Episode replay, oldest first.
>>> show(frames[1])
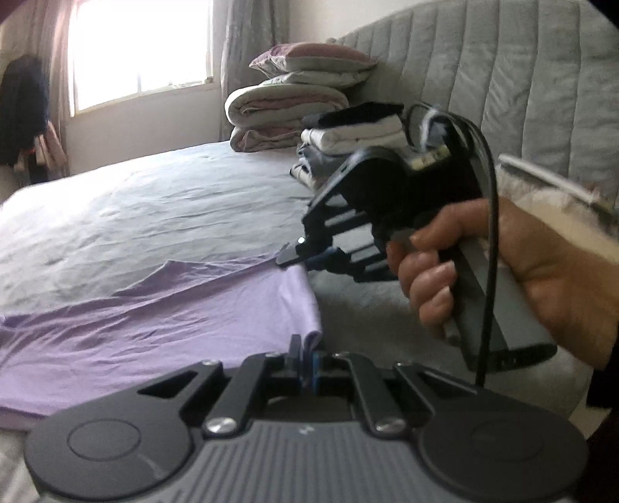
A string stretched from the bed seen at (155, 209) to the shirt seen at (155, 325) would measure 373 mm.
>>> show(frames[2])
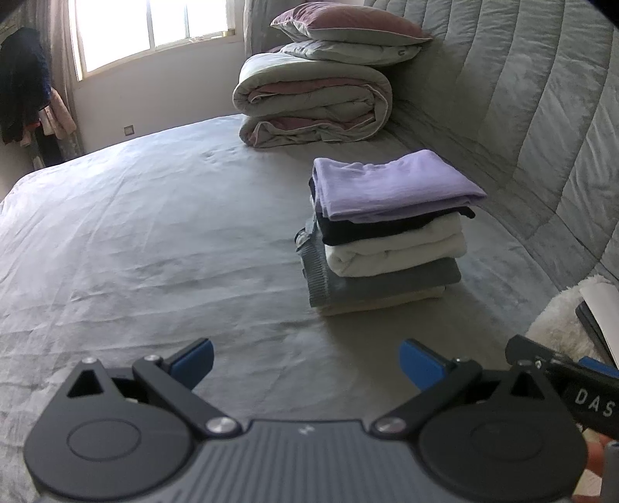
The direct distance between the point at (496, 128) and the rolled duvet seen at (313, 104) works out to 514 mm.
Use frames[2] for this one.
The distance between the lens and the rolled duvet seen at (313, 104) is 740 mm.
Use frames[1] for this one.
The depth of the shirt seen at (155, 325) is 222 mm.
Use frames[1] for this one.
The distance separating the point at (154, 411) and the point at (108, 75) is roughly 2976 mm.
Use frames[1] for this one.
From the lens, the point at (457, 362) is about 185 mm away.
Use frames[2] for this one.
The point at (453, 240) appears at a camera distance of 312 mm.
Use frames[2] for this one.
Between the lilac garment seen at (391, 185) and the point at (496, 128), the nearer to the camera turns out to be the lilac garment seen at (391, 185).
